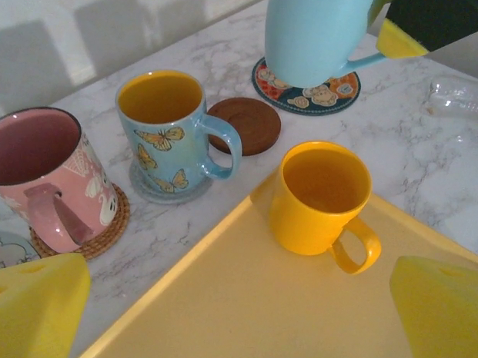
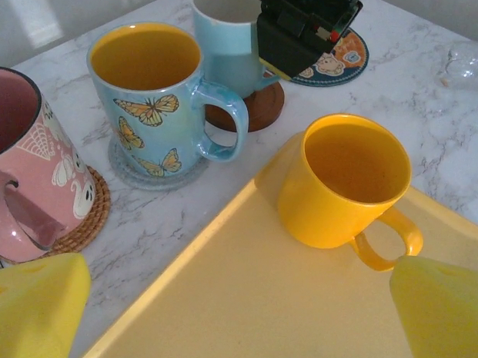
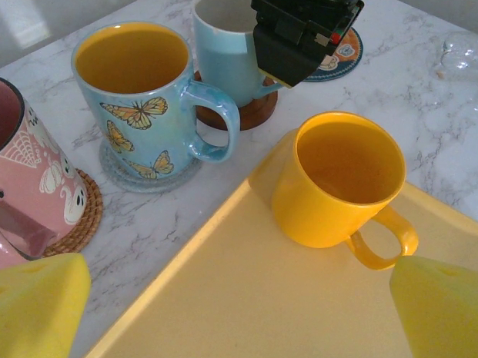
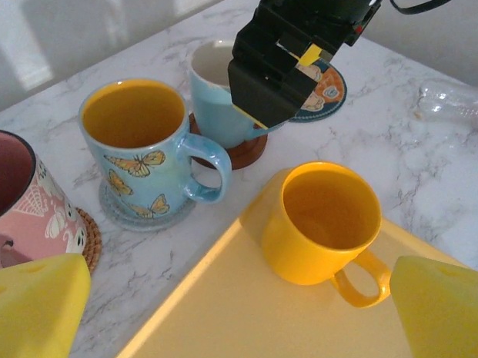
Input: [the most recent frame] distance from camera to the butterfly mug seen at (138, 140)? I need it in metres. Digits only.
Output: 0.31
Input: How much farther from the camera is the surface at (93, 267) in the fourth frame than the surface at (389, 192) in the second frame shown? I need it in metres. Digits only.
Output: 0.05
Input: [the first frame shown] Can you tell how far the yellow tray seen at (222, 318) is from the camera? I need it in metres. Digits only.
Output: 0.28
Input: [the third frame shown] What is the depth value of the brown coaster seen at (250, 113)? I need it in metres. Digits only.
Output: 0.35
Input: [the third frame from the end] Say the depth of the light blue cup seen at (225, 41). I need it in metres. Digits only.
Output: 0.27
